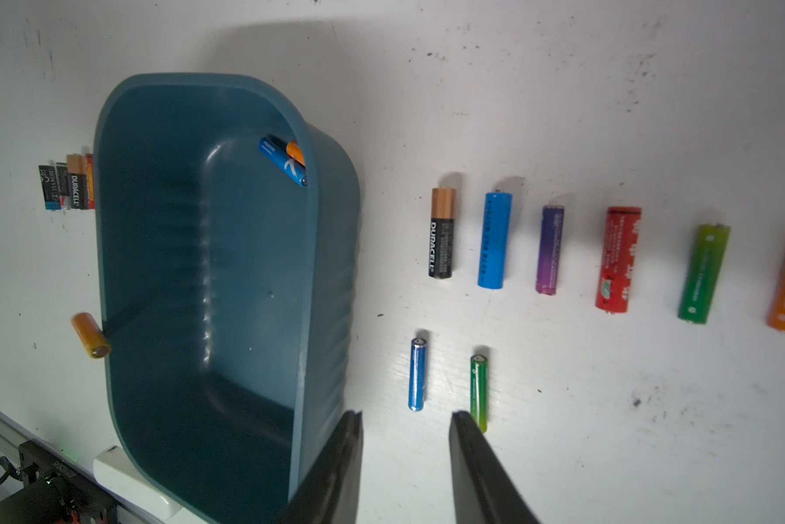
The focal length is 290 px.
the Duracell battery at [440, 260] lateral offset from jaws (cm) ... right 2.3
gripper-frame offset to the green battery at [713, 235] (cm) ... right 13.8, up 4.0, forward 5.8
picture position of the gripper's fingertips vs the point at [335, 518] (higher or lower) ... higher
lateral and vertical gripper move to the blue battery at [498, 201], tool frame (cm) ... right 5.1, up 4.6
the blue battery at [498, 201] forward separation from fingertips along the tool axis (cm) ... 8.7
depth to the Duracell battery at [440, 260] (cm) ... 16.6
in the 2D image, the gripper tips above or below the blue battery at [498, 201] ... below
